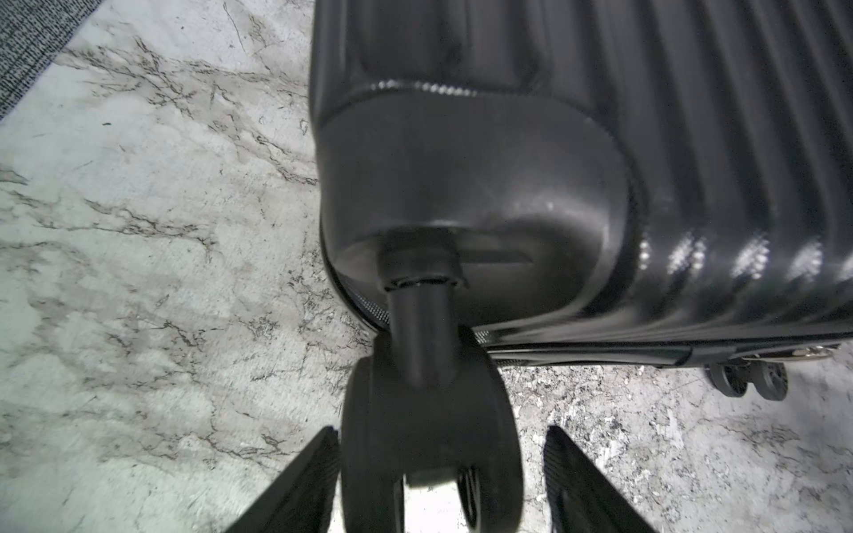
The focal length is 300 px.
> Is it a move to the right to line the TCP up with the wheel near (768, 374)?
Yes
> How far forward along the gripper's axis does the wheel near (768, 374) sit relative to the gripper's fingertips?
Estimated 139 mm.
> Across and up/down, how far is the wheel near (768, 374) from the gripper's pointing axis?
Go 305 mm to the right and 113 mm down.
